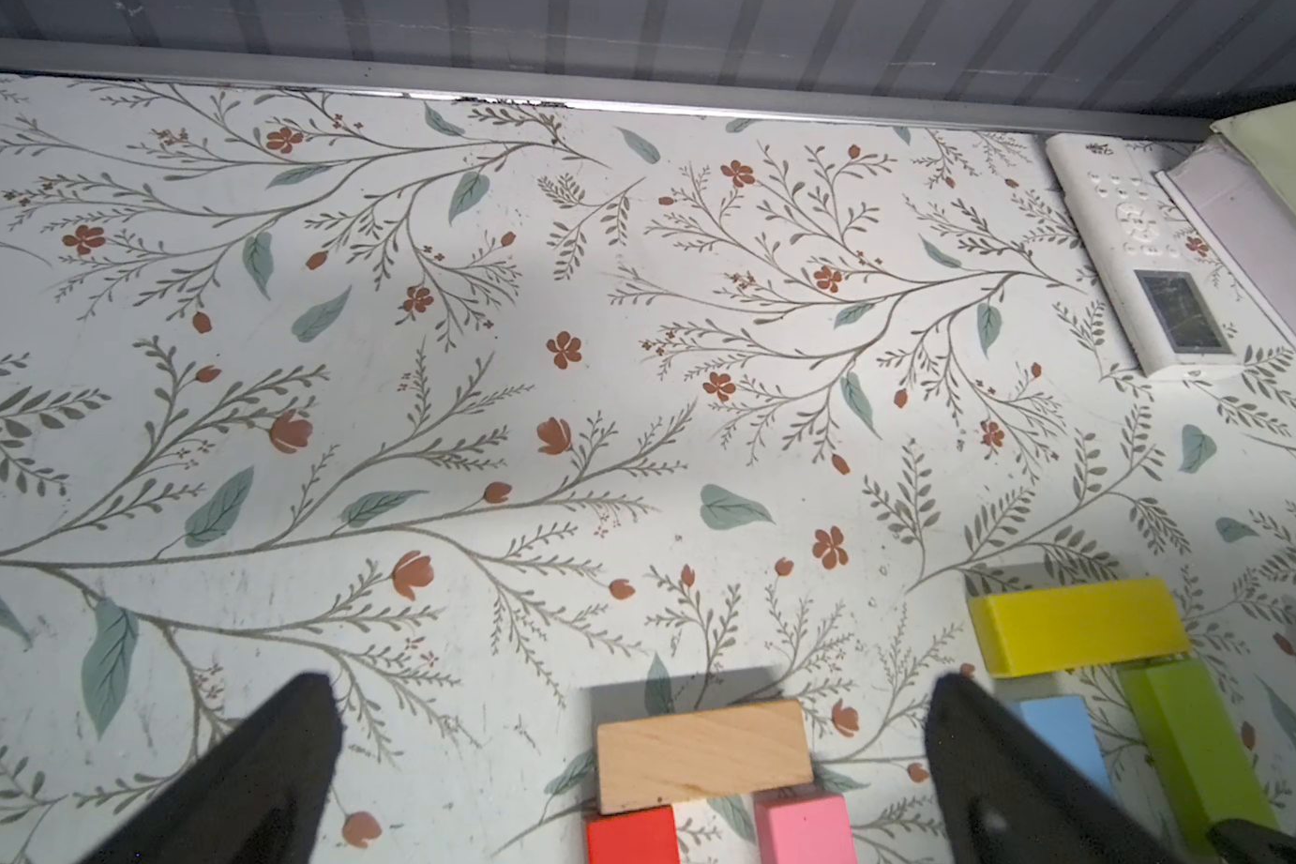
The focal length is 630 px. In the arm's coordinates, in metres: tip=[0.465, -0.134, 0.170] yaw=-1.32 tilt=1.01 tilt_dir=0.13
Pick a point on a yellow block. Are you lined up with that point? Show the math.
Yellow block: at (1045, 630)
Going straight down, the gripper lands at: (549, 723)
Gap right in the picture ~ 0.200 m
Gap up in the picture ~ 0.030 m
Picture right, in the arm's axes = (cos(yaw), sin(yaw)) = (cos(-1.32), sin(-1.32)) = (0.248, -0.969)
Picture up, in the arm's axes = (-sin(yaw), cos(yaw)) = (0.969, 0.248)
Move = gap right * picture right + gap up * picture up = 0.200 * (0.248, -0.969) + 0.030 * (0.969, 0.248) = (0.079, -0.186) m
New position = tip + move = (0.465, -0.134) + (0.079, -0.186) = (0.544, -0.320) m
Length of the move = sqrt(0.079**2 + (-0.186)**2) = 0.202 m
Lined up (within 0.02 m)? 0.202 >= 0.02, so no
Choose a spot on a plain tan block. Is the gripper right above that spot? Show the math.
Plain tan block: at (670, 759)
Going straight down, the gripper lands at: (549, 723)
Gap right in the picture ~ 0.041 m
Gap up in the picture ~ -0.010 m
Picture right, in the arm's axes = (cos(yaw), sin(yaw)) = (cos(-1.32), sin(-1.32)) = (0.248, -0.969)
Picture up, in the arm's axes = (-sin(yaw), cos(yaw)) = (0.969, 0.248)
Move = gap right * picture right + gap up * picture up = 0.041 * (0.248, -0.969) + (-0.010) * (0.969, 0.248) = (0.000, -0.042) m
New position = tip + move = (0.465, -0.134) + (0.000, -0.042) = (0.465, -0.176) m
Length of the move = sqrt(0.000**2 + (-0.042)**2) = 0.042 m
Lined up (within 0.02 m)? 0.042 >= 0.02, so no
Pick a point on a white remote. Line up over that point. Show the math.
White remote: at (1132, 227)
Going straight down, the gripper lands at: (549, 723)
Gap right in the picture ~ 0.323 m
Gap up in the picture ~ 0.236 m
Picture right, in the arm's axes = (cos(yaw), sin(yaw)) = (cos(-1.32), sin(-1.32)) = (0.248, -0.969)
Picture up, in the arm's axes = (-sin(yaw), cos(yaw)) = (0.969, 0.248)
Move = gap right * picture right + gap up * picture up = 0.323 * (0.248, -0.969) + 0.236 * (0.969, 0.248) = (0.309, -0.254) m
New position = tip + move = (0.465, -0.134) + (0.309, -0.254) = (0.774, -0.388) m
Length of the move = sqrt(0.309**2 + (-0.254)**2) = 0.400 m
Already lined up (within 0.02 m)? 0.400 >= 0.02, so no
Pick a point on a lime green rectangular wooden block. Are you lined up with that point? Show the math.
Lime green rectangular wooden block: at (1182, 716)
Going straight down, the gripper lands at: (549, 723)
Gap right in the picture ~ 0.251 m
Gap up in the picture ~ 0.002 m
Picture right, in the arm's axes = (cos(yaw), sin(yaw)) = (cos(-1.32), sin(-1.32)) = (0.248, -0.969)
Picture up, in the arm's axes = (-sin(yaw), cos(yaw)) = (0.969, 0.248)
Move = gap right * picture right + gap up * picture up = 0.251 * (0.248, -0.969) + 0.002 * (0.969, 0.248) = (0.064, -0.243) m
New position = tip + move = (0.465, -0.134) + (0.064, -0.243) = (0.529, -0.377) m
Length of the move = sqrt(0.064**2 + (-0.243)**2) = 0.251 m
Lined up (within 0.02 m)? 0.251 >= 0.02, so no
